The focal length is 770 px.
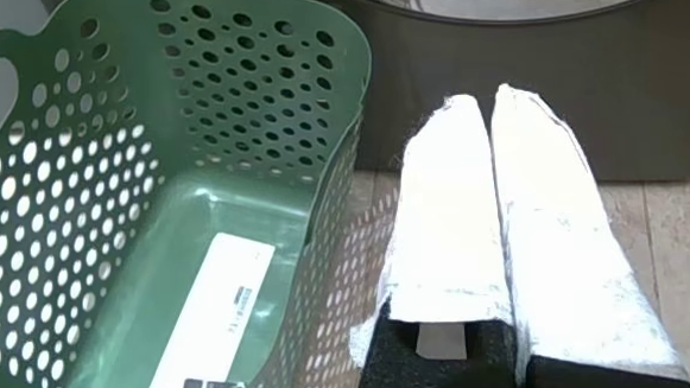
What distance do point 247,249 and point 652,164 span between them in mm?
465

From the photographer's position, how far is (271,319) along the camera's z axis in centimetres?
82.4

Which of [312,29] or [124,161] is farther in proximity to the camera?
[124,161]

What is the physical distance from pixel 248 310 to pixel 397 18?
0.352 metres

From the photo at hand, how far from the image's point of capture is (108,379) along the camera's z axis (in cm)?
79.6

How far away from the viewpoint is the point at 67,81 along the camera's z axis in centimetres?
68.6

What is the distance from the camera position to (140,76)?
0.762 metres

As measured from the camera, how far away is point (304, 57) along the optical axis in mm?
706

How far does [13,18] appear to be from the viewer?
2.537ft

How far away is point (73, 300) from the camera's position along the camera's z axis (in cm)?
76.9

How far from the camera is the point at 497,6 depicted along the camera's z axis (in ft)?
2.068

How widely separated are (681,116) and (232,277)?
0.505 metres

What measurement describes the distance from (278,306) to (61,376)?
214 millimetres

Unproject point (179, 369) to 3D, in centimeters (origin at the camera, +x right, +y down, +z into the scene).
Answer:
(-16.2, 17.3, 80.0)

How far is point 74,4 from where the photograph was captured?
0.660 m

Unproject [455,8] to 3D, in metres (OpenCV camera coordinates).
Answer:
(0.094, -0.158, 0.640)

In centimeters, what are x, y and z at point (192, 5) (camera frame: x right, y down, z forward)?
(-13.3, -16.9, 68.9)

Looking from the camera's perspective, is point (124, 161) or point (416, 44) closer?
point (416, 44)

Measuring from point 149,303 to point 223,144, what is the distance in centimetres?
18.4

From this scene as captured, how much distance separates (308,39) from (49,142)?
0.790 feet
